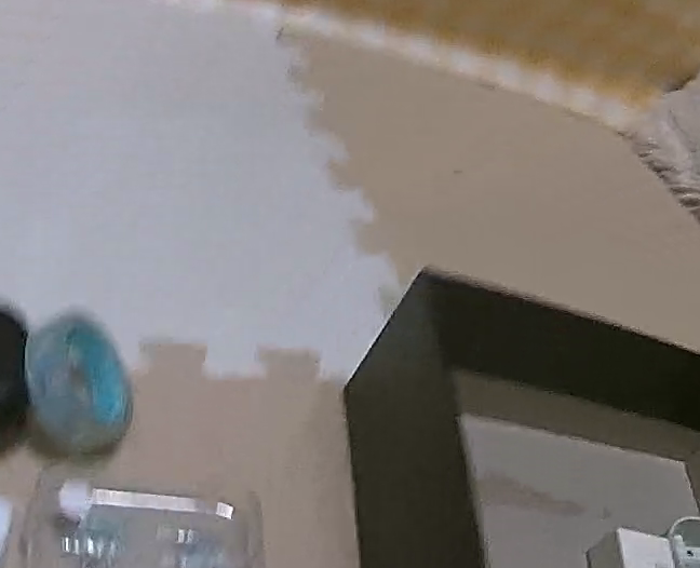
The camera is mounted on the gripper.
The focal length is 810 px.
Where along the depth axis is the point at column 124, row 370, counting from the camera, in cm? Digits only.

26

Tell me the distance between the camera and the point at column 243, row 443. (in cm) Digits only.

28

From the camera, how far is the point at column 164, row 337, in cm? Digits only.

30

Depth estimate for the point at column 311, row 391, please. (in cm) Digits only.

31

In this image, which is closer: the point at column 128, row 403 or the point at column 430, row 31?

point at column 128, row 403

what is distance of the point at column 481, row 105 to the camera
(in cm) Digits only.

57

Measure the point at column 243, row 443 to the point at column 164, row 337, straight line. (in cm) Digits only.

5

